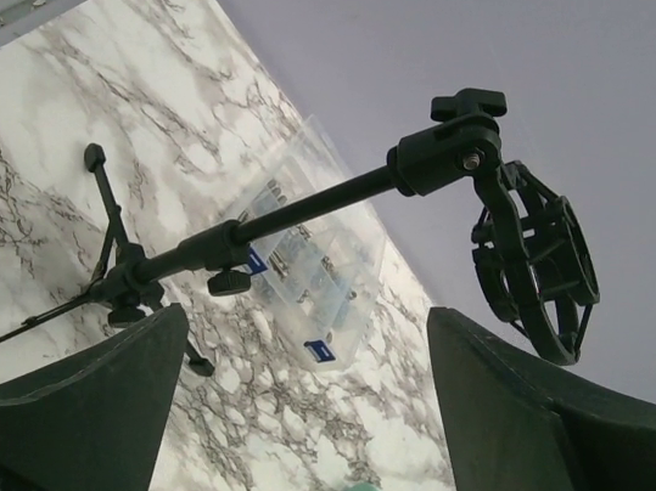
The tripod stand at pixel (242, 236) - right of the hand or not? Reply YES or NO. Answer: NO.
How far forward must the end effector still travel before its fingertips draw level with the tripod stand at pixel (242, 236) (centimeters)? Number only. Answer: 7.7
